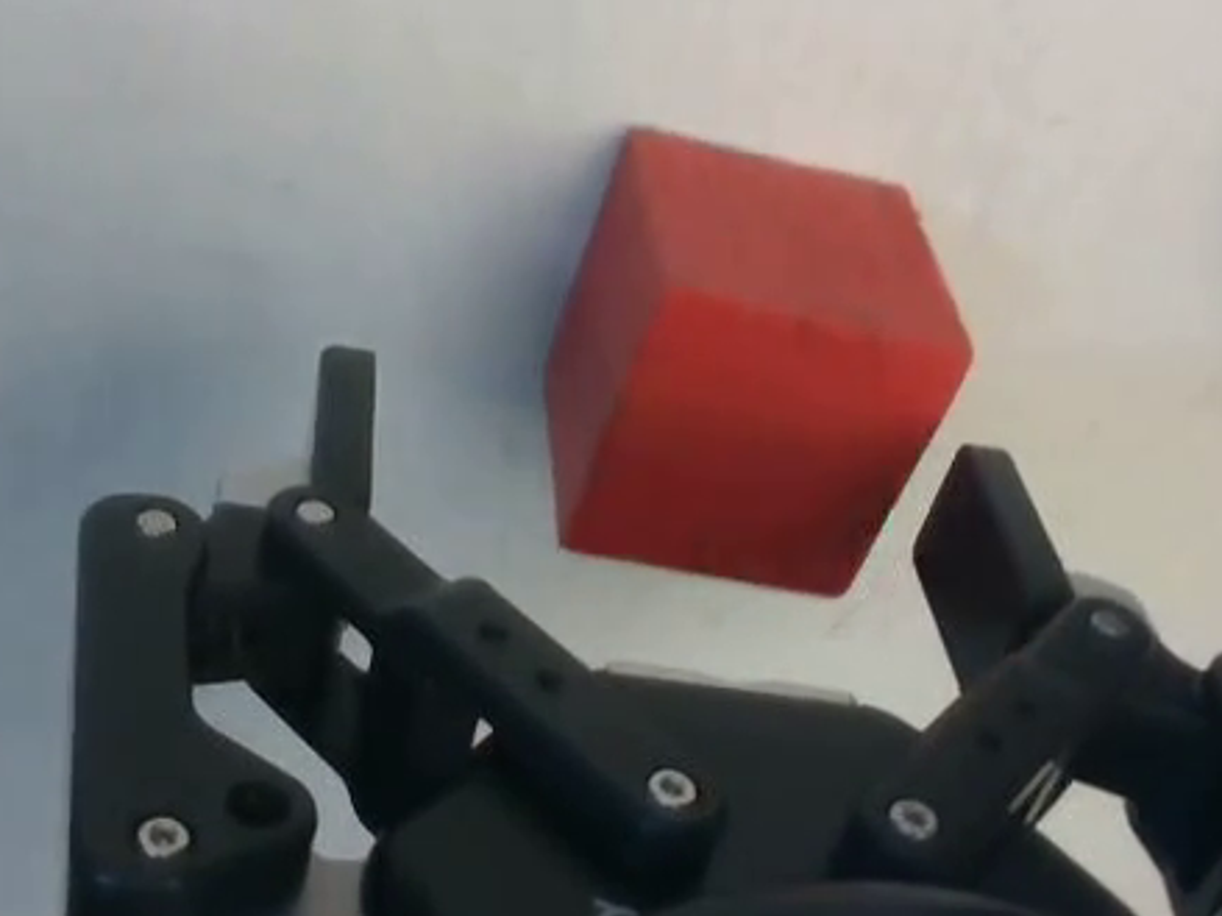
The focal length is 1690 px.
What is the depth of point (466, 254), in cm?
28.9
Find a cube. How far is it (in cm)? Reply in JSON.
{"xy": [752, 357], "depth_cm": 24.3}
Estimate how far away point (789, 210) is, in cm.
26.4
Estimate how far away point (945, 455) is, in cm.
32.0
